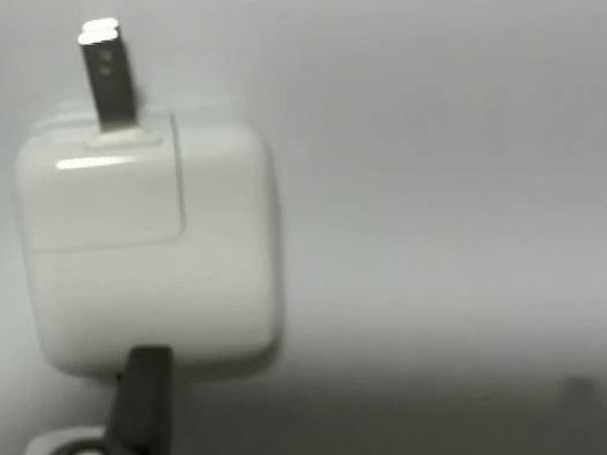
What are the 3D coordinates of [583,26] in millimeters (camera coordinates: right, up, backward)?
(57, 41, -181)

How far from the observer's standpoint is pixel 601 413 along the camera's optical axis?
21.3cm

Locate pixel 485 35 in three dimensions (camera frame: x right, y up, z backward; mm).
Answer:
(36, 39, -177)

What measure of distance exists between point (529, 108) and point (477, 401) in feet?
0.230

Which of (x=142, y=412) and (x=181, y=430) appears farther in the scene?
(x=181, y=430)

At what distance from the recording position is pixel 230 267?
0.168 m

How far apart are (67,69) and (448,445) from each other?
0.408 ft

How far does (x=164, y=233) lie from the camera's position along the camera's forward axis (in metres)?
0.161

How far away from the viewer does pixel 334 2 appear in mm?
169

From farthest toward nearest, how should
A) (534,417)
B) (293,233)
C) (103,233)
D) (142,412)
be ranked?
(534,417) > (293,233) > (103,233) > (142,412)

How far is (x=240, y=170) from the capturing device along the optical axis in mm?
164

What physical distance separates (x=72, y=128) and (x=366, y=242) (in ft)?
0.219

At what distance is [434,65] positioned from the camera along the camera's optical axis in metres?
0.178

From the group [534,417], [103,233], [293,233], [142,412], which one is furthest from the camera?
[534,417]

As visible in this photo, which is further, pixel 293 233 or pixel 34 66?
pixel 293 233

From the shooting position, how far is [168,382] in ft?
0.460

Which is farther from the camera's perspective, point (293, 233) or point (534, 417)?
point (534, 417)

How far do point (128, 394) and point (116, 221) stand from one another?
0.128 feet

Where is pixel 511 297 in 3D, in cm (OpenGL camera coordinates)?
(4.8, -1.6, -19.9)

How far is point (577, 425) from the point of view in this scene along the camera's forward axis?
21.2 cm

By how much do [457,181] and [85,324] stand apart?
0.276ft

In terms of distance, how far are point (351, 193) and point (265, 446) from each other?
0.211 feet

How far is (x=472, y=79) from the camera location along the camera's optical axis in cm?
18.0
